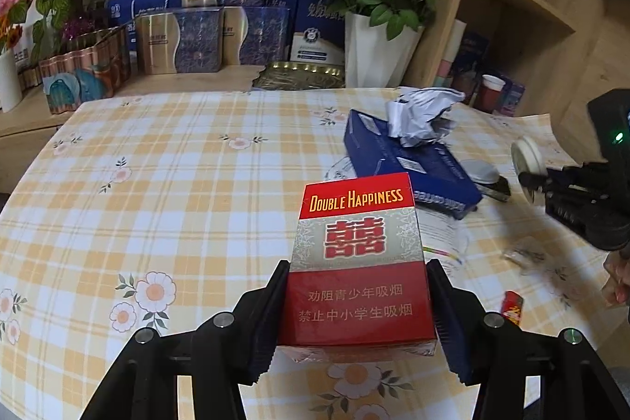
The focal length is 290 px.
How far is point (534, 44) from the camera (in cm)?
69.0
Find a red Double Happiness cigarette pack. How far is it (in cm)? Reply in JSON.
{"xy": [358, 302], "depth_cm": 9.5}
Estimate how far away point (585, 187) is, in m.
0.212
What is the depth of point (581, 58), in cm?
59.0
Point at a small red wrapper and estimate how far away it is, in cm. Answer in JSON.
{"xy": [512, 302], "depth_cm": 24.1}
